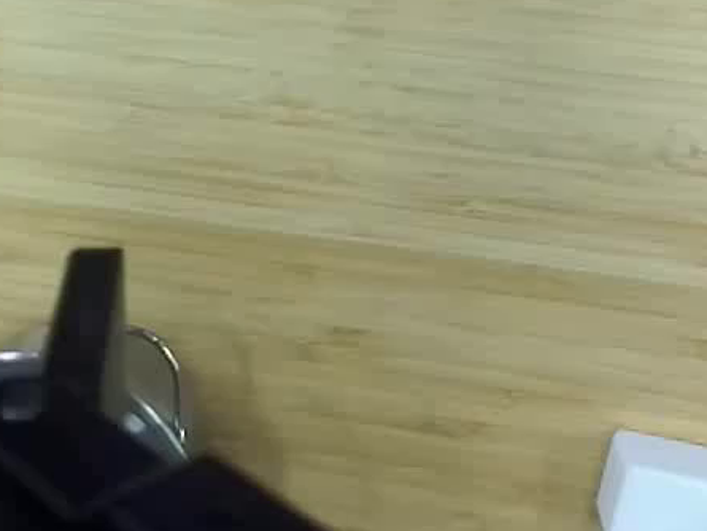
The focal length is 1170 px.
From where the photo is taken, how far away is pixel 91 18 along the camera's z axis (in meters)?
0.433

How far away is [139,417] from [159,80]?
0.127 meters

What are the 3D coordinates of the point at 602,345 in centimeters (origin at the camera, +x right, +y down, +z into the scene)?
(9.4, 3.0, 46.4)

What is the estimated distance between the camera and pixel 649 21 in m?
0.425

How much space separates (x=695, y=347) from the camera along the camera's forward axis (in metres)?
0.462

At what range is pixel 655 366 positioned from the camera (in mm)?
465

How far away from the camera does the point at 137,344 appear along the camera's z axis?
451 millimetres

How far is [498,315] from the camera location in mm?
463

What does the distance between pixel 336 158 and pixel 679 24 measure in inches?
5.22

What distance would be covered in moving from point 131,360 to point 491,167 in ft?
0.505

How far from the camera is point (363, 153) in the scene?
445mm

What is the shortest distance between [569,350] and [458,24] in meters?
0.133

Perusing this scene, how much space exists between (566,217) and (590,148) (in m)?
0.028

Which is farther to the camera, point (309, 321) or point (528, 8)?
point (309, 321)

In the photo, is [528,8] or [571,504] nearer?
[528,8]

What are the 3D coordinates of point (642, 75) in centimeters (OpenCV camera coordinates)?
(10.4, -7.0, 43.1)

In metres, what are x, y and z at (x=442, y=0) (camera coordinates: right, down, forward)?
(0.032, -0.097, 0.425)

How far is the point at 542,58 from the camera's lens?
16.95 inches

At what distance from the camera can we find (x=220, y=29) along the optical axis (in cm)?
43.2

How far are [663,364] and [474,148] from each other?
0.110 metres

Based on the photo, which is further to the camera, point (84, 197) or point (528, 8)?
point (84, 197)
